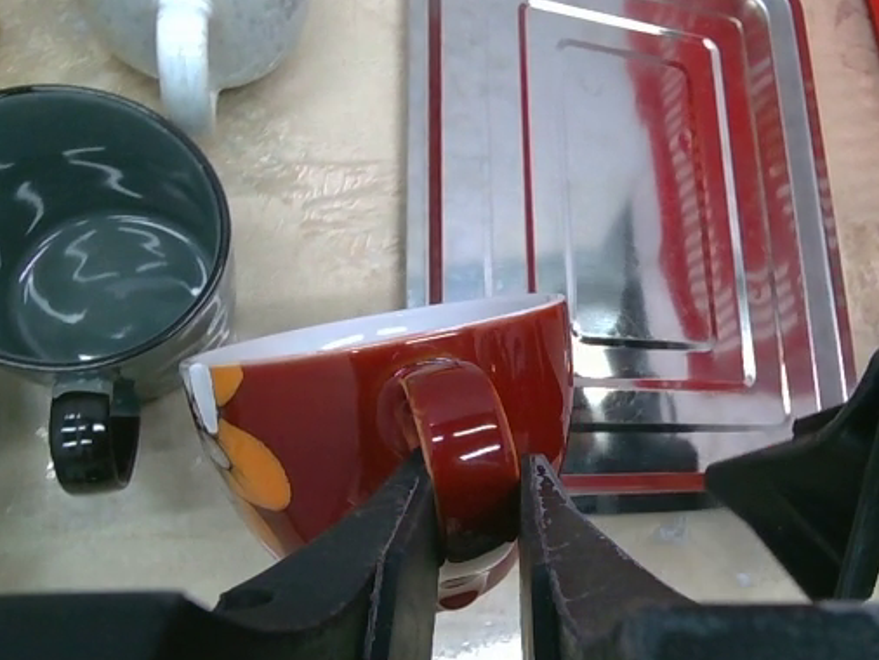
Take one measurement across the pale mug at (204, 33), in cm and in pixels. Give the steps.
True span ≈ 7.7 cm
Endpoints: (96, 33), (299, 33)
Apparent span = 299 - 96 = 203 px
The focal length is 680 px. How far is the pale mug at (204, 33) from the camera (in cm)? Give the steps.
Distance from the camera = focal length × true span / apparent span = 680 × 7.7 / 203 = 25.8 cm
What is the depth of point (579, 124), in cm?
37.2
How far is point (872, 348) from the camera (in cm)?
41.0
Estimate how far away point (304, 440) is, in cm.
14.2
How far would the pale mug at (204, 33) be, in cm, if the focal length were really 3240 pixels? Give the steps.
Distance from the camera = focal length × true span / apparent span = 3240 × 7.7 / 203 = 122.9 cm
